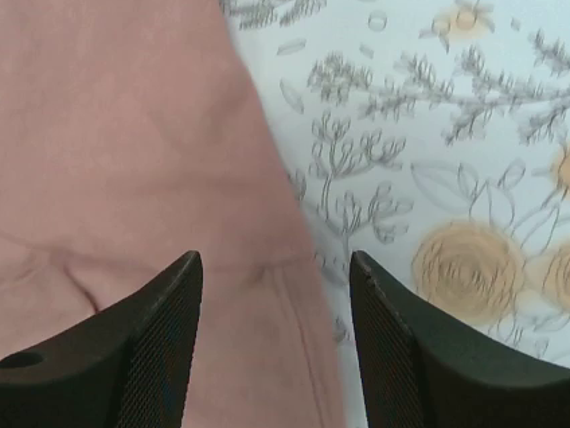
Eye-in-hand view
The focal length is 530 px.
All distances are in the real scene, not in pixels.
point (198, 397)–point (23, 104) distance: 5.5 in
point (147, 405) camera range: 3.6 in
depth at point (516, 100): 7.4 in
lens-to-point (198, 397) distance: 8.5 in
